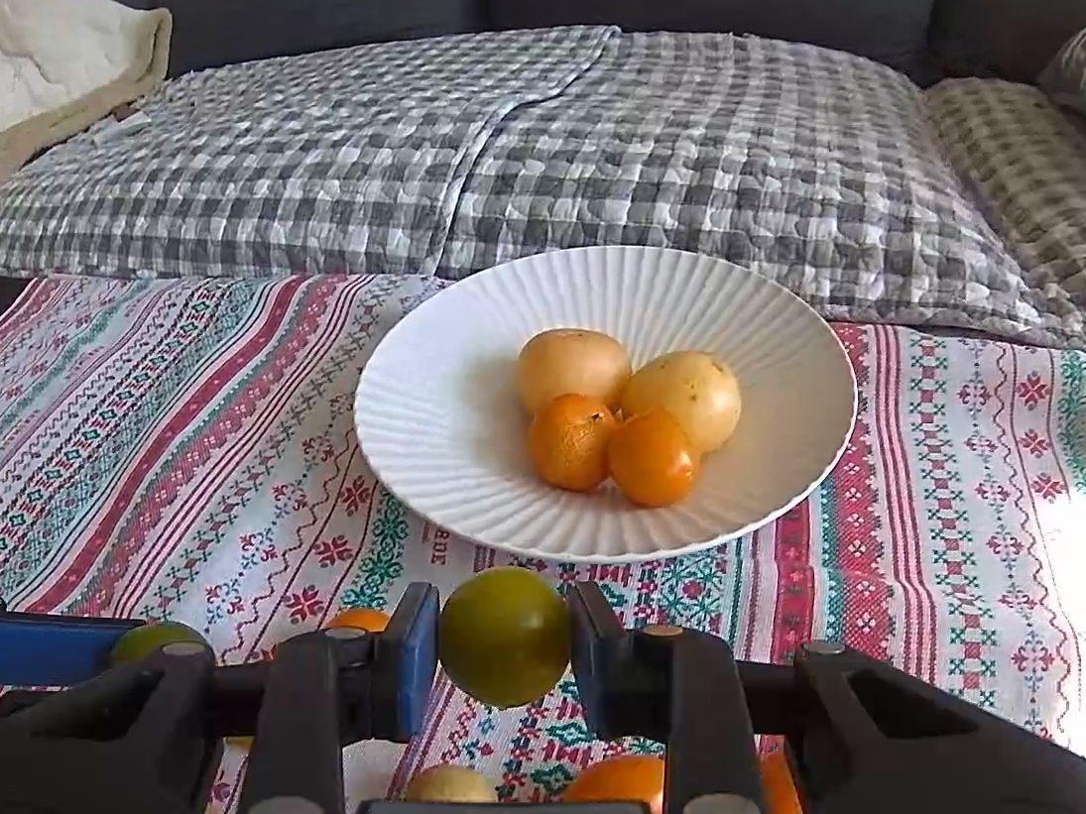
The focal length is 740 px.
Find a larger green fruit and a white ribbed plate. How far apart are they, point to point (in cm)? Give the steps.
Larger green fruit: pixel (505, 630), depth ≈ 14.1 cm
White ribbed plate: pixel (438, 419), depth ≈ 32.3 cm
Difference across the image ≈ 5.2 cm
Depth difference = 32.3 - 14.1 = 18.2 cm
Straight-line distance = sqrt(difference across the image^2 + depth difference^2) = sqrt(5.2^2 + 18.2^2) = 18.9 cm
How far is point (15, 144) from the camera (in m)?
0.843
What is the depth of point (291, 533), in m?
0.312
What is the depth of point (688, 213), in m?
0.401
